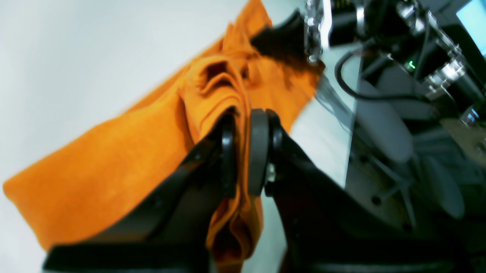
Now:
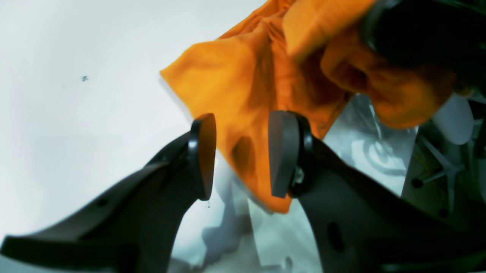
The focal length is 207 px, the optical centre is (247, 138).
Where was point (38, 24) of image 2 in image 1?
out of view
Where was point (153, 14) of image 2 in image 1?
[24, 77]
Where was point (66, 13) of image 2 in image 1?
out of view
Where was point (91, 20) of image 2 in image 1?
out of view
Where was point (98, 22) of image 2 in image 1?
out of view
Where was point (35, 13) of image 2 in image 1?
out of view
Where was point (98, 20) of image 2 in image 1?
out of view
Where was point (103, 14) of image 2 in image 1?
out of view
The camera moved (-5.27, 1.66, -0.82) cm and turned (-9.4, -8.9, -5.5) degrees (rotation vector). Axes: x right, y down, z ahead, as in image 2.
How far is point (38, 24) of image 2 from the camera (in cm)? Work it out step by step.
Match in image 1: out of view, so can't triangulate
Depth ≈ 12.2 cm
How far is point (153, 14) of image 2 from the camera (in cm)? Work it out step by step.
Match in image 1: (24, 77)
Lens distortion: too large to triangulate
Depth ≈ 15.9 cm
